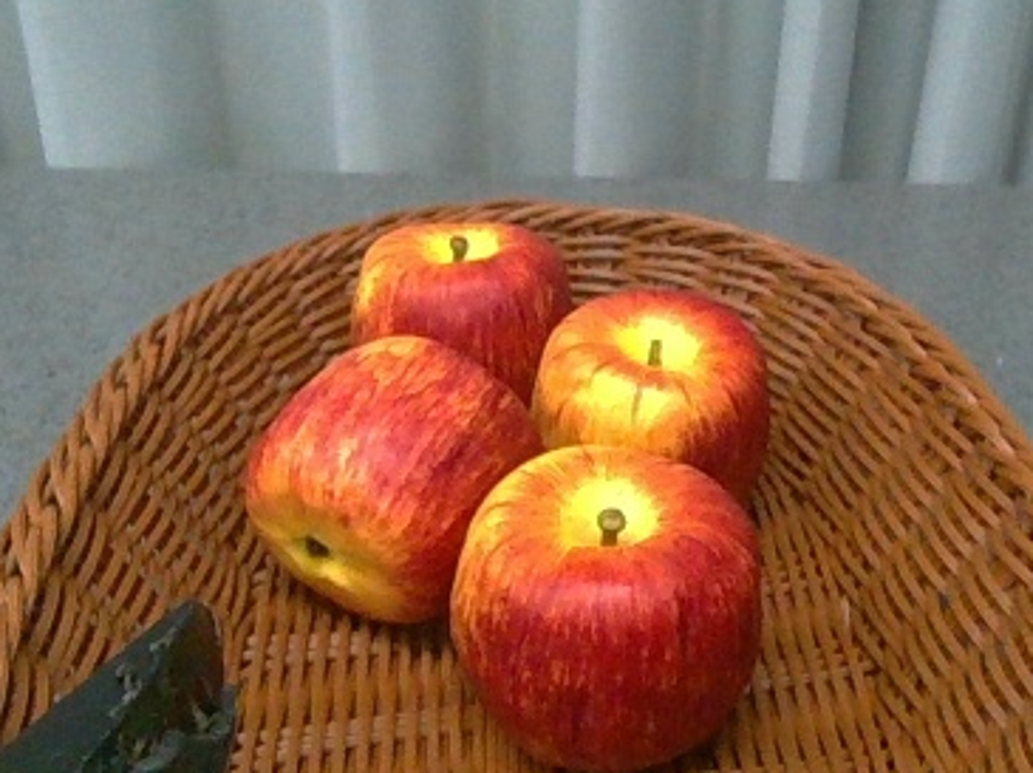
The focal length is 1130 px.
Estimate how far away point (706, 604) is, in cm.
23.2
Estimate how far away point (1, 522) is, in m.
0.352
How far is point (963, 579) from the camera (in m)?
0.270
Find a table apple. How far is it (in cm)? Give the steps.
Pixel: (607, 593)
Edges: (451, 610), (759, 610)
Size in the image = 759 − 451 = 308 px
Real size ≈ 6.6 cm
Distance = focal length × real size ÷ size in the image = 1130 × 6.6 ÷ 308 = 24.2 cm
